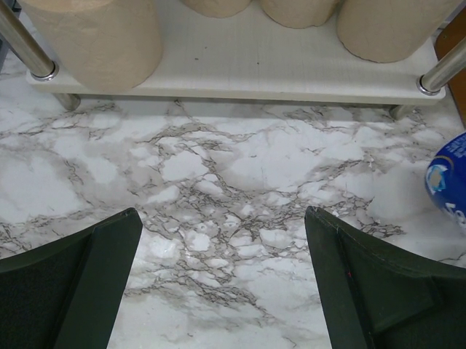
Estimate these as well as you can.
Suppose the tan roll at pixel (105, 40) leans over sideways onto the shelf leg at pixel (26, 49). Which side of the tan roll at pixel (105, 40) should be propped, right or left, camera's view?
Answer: left
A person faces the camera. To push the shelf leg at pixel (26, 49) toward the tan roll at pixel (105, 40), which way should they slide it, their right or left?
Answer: left
